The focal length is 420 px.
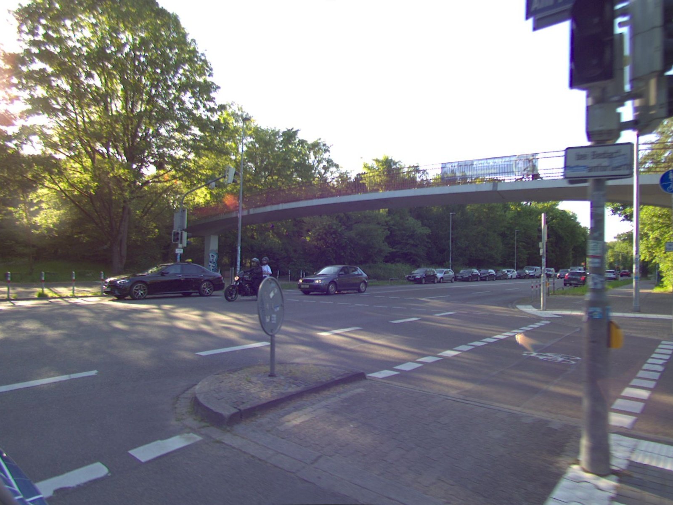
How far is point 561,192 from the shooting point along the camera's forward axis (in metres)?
20.4

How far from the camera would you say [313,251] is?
1409 inches

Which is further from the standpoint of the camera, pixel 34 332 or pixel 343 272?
pixel 343 272

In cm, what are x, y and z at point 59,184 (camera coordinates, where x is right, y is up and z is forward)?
(-1812, 431, 2732)

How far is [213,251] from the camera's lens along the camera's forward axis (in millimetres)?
39342

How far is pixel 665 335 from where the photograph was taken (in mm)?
10013

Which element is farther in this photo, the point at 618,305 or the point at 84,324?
the point at 618,305

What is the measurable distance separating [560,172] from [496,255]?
50162mm

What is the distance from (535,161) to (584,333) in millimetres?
12464

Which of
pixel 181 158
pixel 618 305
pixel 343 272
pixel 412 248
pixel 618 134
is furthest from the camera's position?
pixel 412 248

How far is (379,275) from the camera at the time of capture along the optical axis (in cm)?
4190

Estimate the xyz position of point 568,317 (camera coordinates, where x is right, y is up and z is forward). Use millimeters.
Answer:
(7167, -1958, 13030)

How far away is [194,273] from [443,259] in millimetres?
42174

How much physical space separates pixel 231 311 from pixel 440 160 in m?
15.8

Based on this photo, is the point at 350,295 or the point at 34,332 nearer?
the point at 34,332

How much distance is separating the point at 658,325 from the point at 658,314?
2351 mm

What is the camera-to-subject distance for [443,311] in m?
13.9

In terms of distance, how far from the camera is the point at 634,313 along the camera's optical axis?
1343cm

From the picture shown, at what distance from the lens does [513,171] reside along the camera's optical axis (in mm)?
20704

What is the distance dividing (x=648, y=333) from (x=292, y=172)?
40811mm

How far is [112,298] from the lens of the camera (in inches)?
601

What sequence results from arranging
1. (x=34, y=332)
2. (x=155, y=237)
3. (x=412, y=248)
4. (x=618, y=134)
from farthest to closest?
1. (x=412, y=248)
2. (x=155, y=237)
3. (x=34, y=332)
4. (x=618, y=134)

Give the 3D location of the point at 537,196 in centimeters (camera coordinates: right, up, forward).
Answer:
(1036, 281, 2172)
